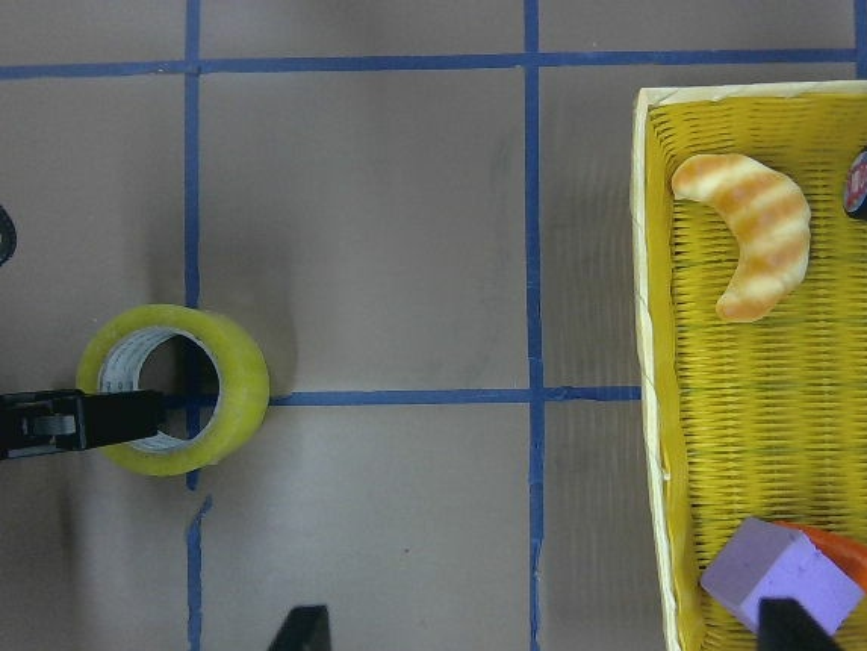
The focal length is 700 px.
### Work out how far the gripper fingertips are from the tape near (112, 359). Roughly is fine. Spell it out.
forty centimetres

